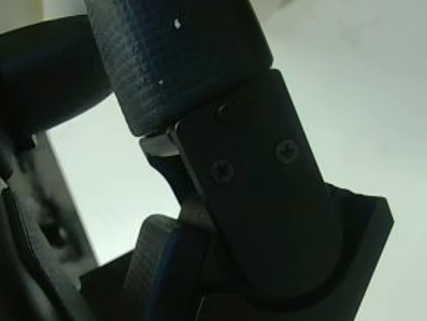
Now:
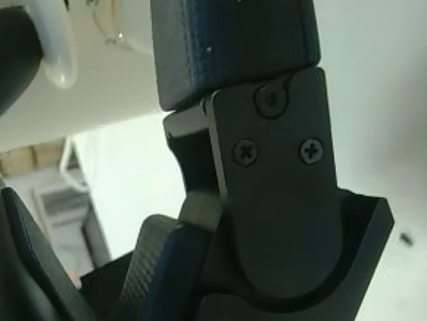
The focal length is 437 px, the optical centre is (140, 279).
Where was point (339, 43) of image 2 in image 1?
out of view
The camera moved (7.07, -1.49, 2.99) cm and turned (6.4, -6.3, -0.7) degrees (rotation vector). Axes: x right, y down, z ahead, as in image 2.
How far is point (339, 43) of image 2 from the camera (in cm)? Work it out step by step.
Match in image 1: out of view, so can't triangulate
Depth ~ 12.5 cm
